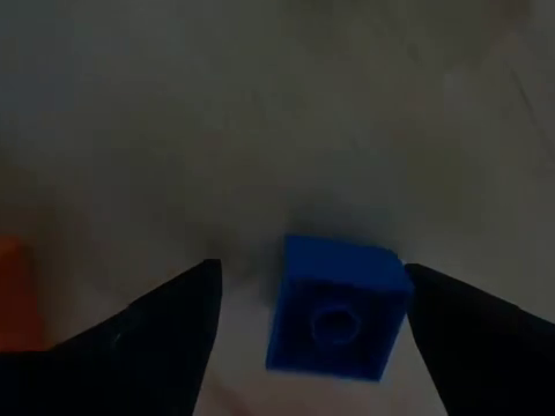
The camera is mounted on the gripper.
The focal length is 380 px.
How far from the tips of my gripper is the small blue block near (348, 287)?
2.0 centimeters
